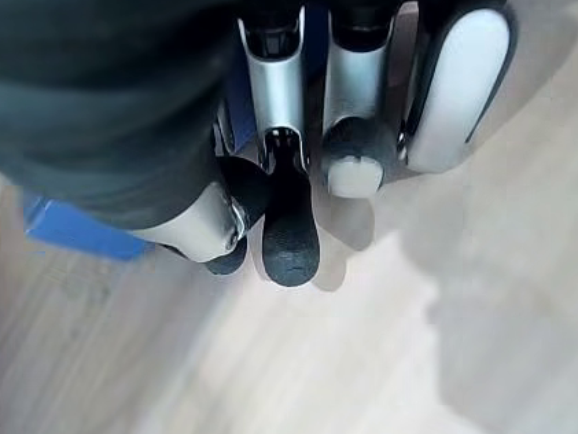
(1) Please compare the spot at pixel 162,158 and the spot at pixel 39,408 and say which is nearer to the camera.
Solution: spot at pixel 162,158
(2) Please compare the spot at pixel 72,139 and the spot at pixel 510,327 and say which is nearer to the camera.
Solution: spot at pixel 72,139
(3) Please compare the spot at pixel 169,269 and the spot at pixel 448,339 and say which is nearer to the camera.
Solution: spot at pixel 448,339
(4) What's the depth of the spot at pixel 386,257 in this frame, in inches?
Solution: 6.5
